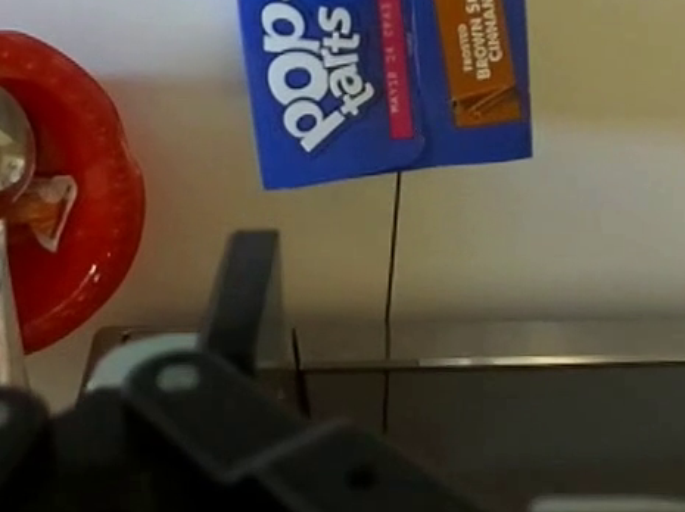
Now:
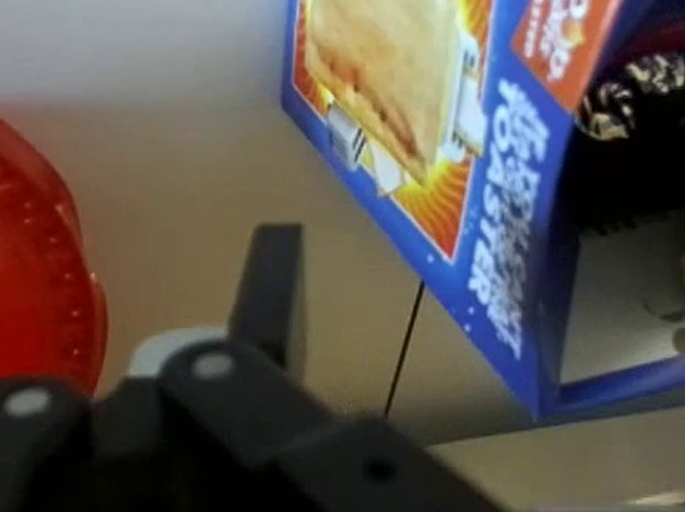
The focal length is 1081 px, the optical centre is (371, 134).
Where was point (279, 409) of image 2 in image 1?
on the gripper
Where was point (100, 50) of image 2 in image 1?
[156, 48]
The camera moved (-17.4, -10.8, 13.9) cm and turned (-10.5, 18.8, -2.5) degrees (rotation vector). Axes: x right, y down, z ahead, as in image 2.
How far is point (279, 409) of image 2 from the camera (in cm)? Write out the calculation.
Same point in image 1: it moves with the camera, so can't triangulate
Estimated depth ≈ 10.9 cm
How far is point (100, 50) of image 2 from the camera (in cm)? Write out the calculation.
Same point in image 1: (156, 48)
Lens distortion: small
With the camera's turn undone = (156, 48) rotated by (10.5, -18.8, 2.5) degrees = (-262, -204)
Shift in x = -262 − 100 = -362 px
Pixels from centre = -262 − 371 = -633 px
Depth = (focal length × move right − pixels from centre × move ahead) / shift = (1081 × (-17.4) − (-633) × 13.9) / (-362) = (-18809.4 − (-8798.7)) / (-362) = -10010.7 / (-362) = 27.7 cm
